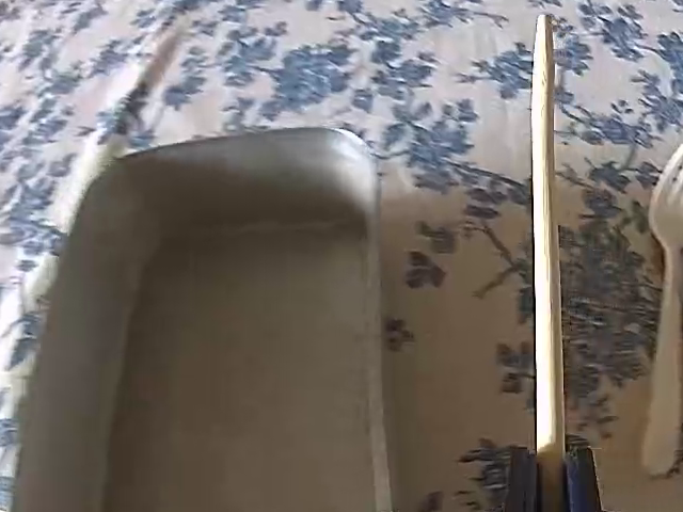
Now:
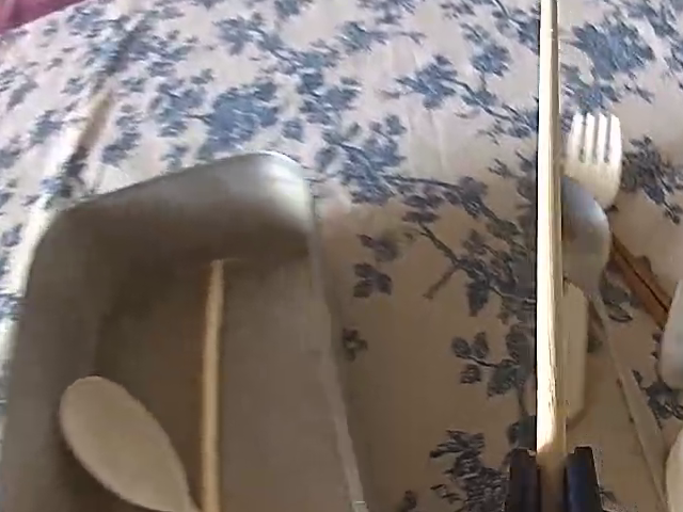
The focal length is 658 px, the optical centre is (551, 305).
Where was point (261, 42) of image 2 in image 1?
[341, 1]
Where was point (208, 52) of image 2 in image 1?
[285, 4]
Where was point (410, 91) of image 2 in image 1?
[486, 76]
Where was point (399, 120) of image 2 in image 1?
[472, 105]
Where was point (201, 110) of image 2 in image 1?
[270, 64]
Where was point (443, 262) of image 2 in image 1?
[499, 263]
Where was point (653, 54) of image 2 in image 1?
out of view
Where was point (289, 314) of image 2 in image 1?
[337, 292]
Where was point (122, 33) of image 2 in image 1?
out of view
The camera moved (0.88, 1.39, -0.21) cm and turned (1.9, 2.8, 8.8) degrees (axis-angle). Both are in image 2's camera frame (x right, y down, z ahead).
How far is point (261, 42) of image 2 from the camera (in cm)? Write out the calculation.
Same point in image 1: (341, 1)
Lens distortion: too large to triangulate
Depth by eye ~ 38.9 cm
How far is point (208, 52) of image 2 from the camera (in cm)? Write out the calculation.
Same point in image 1: (285, 4)
Lens distortion: too large to triangulate
Depth by eye ~ 38.1 cm
